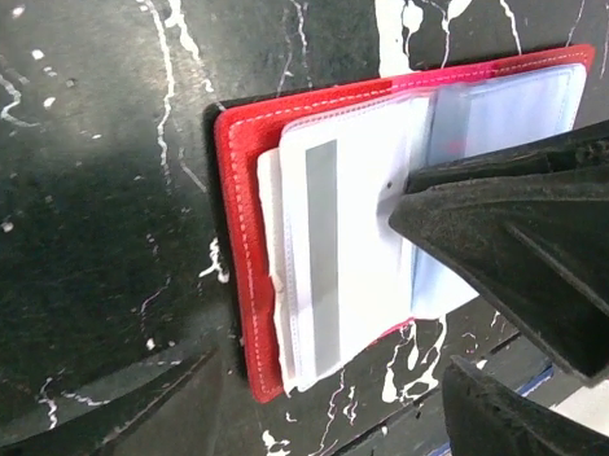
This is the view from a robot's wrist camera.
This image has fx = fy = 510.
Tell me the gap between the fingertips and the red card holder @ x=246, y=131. around 2.7 inches
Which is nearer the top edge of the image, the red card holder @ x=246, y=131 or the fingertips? the red card holder @ x=246, y=131
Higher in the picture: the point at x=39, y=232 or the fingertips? the point at x=39, y=232
